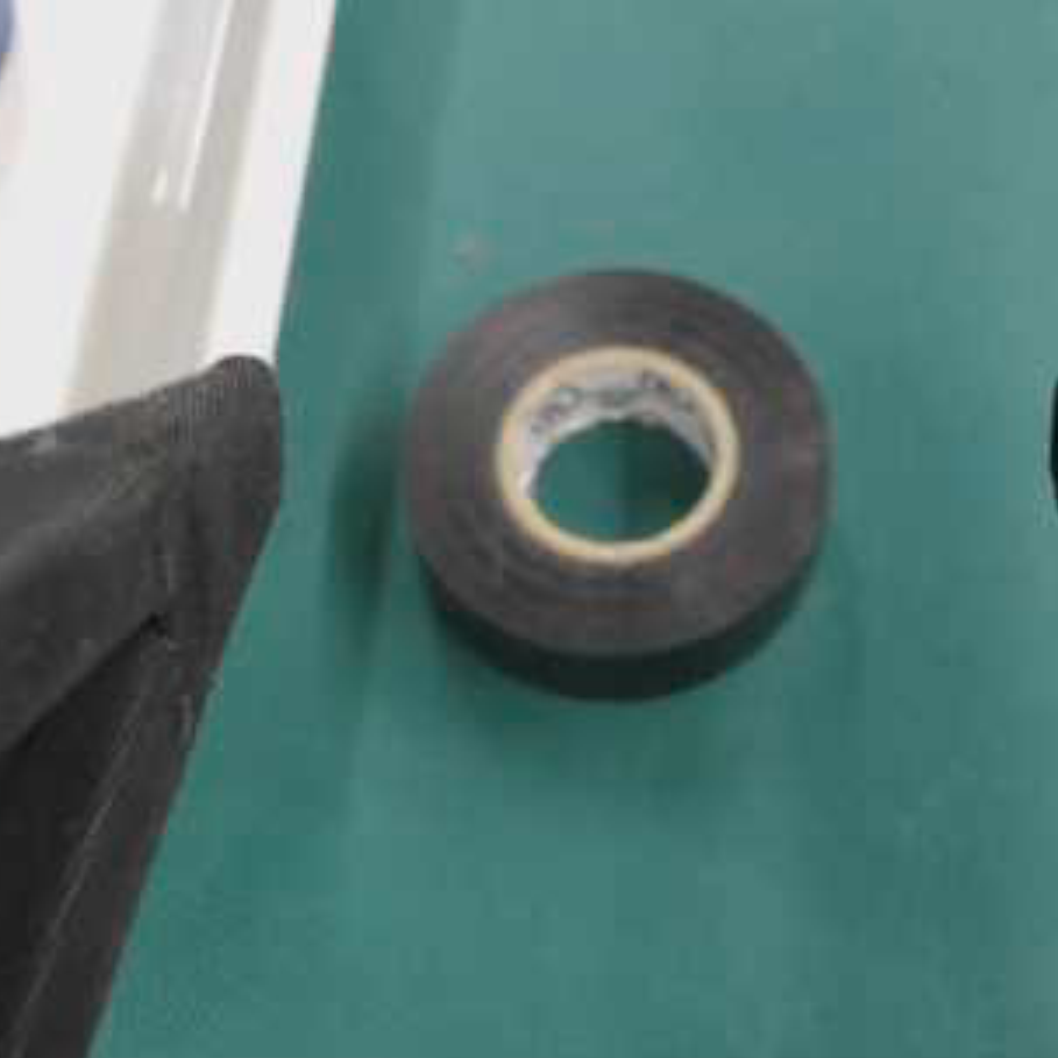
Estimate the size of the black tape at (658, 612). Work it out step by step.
Real size ≈ 6.4 cm
Opposite edges: (406, 485), (829, 485)
Size in the image = 829 − 406 = 423 px
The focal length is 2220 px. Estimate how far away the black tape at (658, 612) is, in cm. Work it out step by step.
Distance = focal length × real size / size in the image = 2220 × 6.4 / 423 = 33.6 cm
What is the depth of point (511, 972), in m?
0.32
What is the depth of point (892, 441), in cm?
36.0
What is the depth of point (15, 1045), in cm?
12.2
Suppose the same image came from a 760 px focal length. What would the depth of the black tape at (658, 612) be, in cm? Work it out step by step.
Distance = focal length × real size / size in the image = 760 × 6.4 / 423 = 11.5 cm
